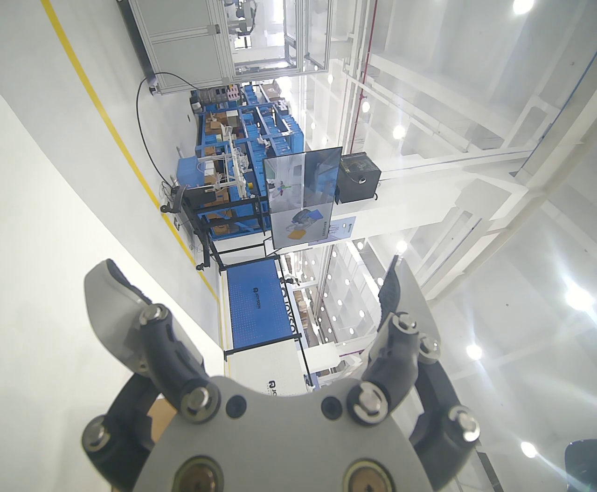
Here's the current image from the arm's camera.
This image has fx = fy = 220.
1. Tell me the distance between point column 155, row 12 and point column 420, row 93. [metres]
4.255 metres
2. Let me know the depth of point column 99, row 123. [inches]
55.1 inches
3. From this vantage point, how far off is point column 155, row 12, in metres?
2.003 metres
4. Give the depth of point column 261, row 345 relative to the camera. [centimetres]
321.0 centimetres
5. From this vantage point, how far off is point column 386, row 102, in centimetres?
428.4 centimetres
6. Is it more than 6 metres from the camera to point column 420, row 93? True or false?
false
